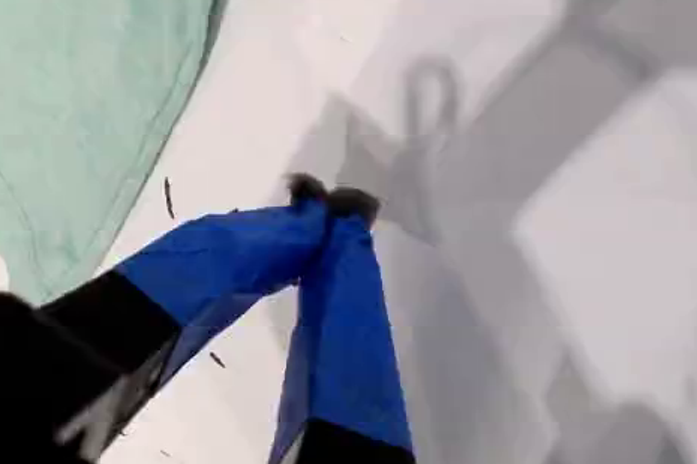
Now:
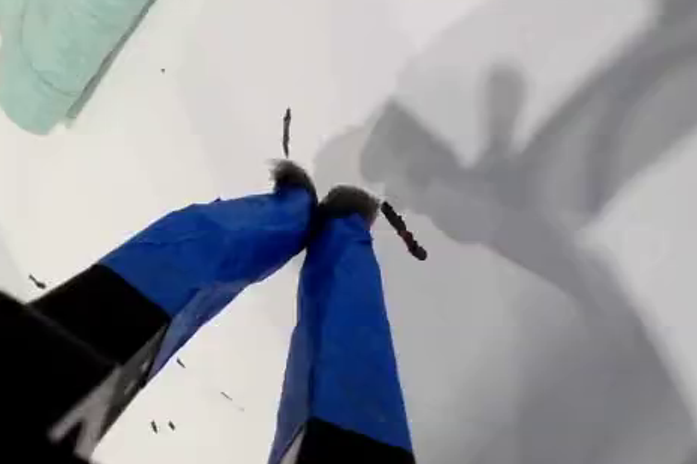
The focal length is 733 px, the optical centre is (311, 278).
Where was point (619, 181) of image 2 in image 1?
[417, 158]
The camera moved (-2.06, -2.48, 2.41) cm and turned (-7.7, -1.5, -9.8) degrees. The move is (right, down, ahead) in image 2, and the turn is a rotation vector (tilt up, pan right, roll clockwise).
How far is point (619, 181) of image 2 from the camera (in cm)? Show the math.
Match in image 1: (417, 158)
Lens distortion: small
Corrected for the turn = (417, 158) rotated by (7.7, 1.5, 9.8) degrees = (468, 76)
Parallax in x = 468 - 619 = -151 px
Pixels from centre = 468 - 311 = 157 px
Depth = (focal length * move right - pixels from centre * move ahead) / parallax = (733 * (-2.06) - 157 * 2.41) / (-151) = (-1509.98 - 378.37) / (-151) = -1888.35 / (-151) = 12.5 cm
